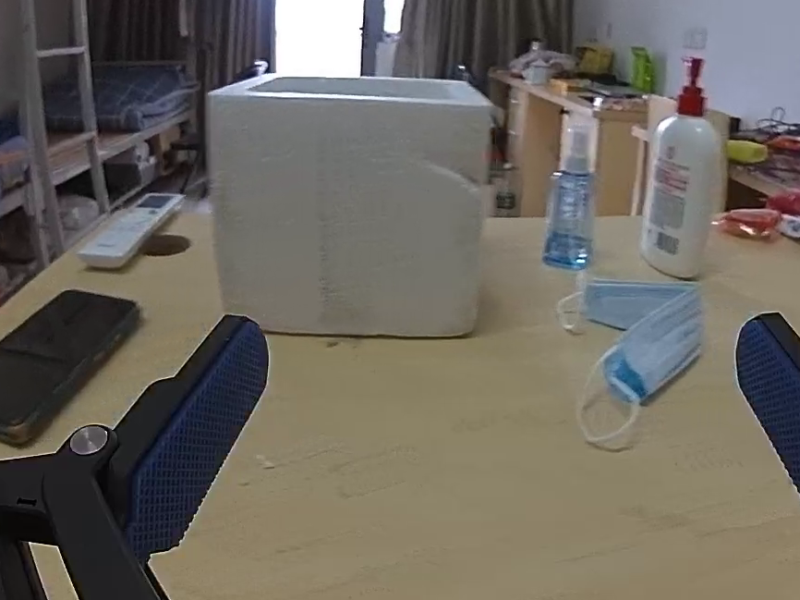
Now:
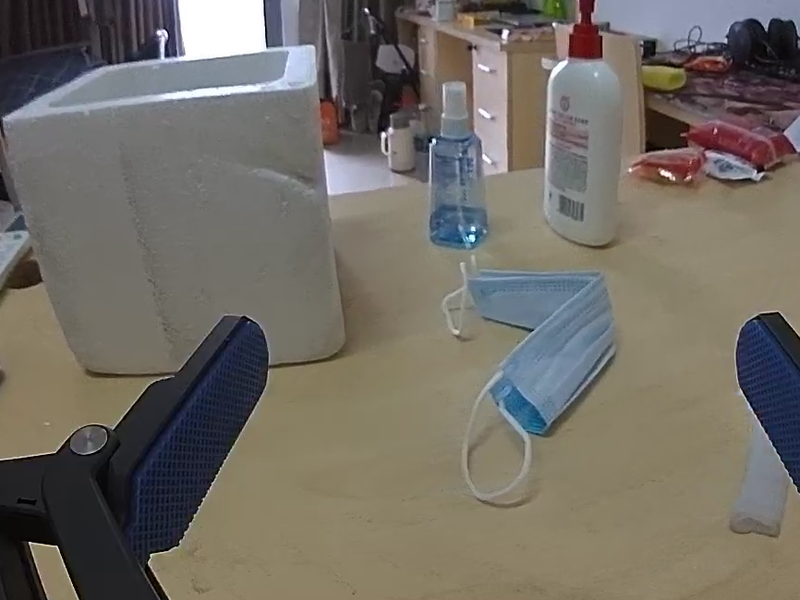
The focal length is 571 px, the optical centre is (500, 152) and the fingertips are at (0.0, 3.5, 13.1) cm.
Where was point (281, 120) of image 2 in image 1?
[461, 128]
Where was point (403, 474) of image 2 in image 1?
[528, 421]
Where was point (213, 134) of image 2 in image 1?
[404, 134]
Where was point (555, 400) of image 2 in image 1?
[655, 375]
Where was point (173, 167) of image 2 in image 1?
[361, 155]
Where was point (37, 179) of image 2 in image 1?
[233, 148]
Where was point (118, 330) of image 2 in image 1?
[277, 288]
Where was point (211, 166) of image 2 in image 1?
[394, 158]
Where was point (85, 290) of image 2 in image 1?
[255, 248]
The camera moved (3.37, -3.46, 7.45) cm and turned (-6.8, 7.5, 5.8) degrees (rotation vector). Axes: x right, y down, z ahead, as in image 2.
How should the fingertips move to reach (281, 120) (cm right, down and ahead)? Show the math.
Match in image 1: (461, 128)
Lens distortion: too large to triangulate
Estimated depth ≈ 25.8 cm
Right of the camera ≈ -10.5 cm
Down from the camera ≈ -1.5 cm
From the fingertips = (right, down, depth) - fingertips = (-10.5, -1.5, 25.8) - (0.0, 3.5, 13.1) = (-10.5, -5.0, 12.7) cm
Would the fingertips close on that exact spot? no
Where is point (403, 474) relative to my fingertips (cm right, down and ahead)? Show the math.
Match in image 1: (528, 421)
Lens distortion: too large to triangulate
Estimated depth ≈ 22.7 cm
Right of the camera ≈ -4.4 cm
Down from the camera ≈ 14.6 cm
From the fingertips = (right, down, depth) - fingertips = (-4.4, 14.6, 22.7) - (0.0, 3.5, 13.1) = (-4.4, 11.1, 9.6) cm
Would the fingertips close on that exact spot? no
